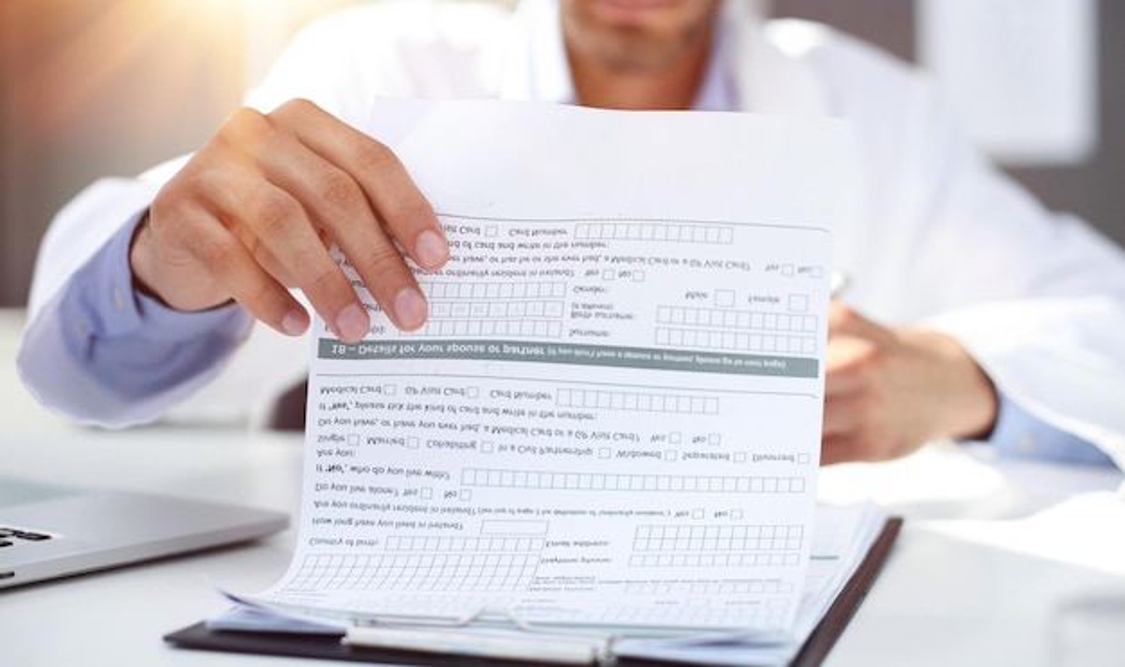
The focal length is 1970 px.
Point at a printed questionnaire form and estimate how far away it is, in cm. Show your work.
Position in the image: (581, 383)
Edge pixels: (371, 615), (818, 124)
Apparent size = √((818 − 371)² + (615 − 124)²) = 664 px
Actual size ≈ 27.5 cm
Distance = focal length × actual size / apparent size = 1970 × 27.5 / 664 = 81.6 cm
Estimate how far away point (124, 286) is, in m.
1.029
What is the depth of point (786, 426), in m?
0.805
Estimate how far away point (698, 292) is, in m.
0.814
